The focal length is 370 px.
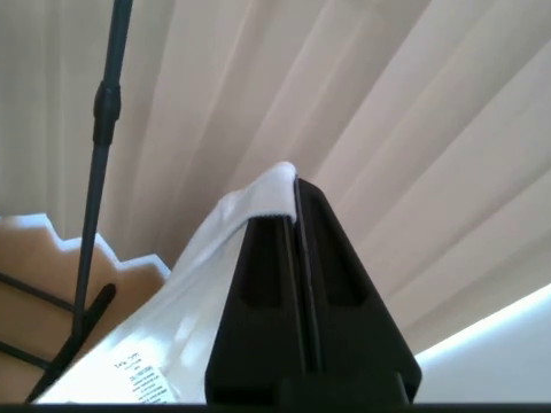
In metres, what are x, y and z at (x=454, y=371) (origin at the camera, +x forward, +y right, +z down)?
(1.115, 0.525, 0.485)

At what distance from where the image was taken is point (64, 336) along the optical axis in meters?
1.032

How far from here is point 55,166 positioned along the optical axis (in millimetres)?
1004

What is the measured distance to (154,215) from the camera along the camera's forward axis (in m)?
1.098

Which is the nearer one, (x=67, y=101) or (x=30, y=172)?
(x=67, y=101)

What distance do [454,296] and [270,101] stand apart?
0.762m

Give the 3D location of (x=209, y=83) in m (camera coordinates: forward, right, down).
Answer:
(0.794, -0.142, -0.264)

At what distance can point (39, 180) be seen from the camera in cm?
110.0

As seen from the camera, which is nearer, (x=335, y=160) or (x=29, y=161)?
(x=335, y=160)

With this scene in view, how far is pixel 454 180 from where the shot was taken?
800 millimetres

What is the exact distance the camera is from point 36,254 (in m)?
1.147

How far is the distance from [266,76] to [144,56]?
260 mm

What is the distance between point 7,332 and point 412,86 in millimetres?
1162

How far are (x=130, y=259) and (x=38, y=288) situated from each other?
0.280m

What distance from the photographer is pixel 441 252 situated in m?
0.955

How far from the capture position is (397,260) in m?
1.009

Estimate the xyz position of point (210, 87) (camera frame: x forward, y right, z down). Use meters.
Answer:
(0.804, -0.141, -0.258)

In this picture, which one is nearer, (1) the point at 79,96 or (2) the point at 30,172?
(1) the point at 79,96

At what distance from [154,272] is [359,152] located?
0.841m

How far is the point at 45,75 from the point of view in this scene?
0.841 m

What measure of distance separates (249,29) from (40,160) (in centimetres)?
74.4
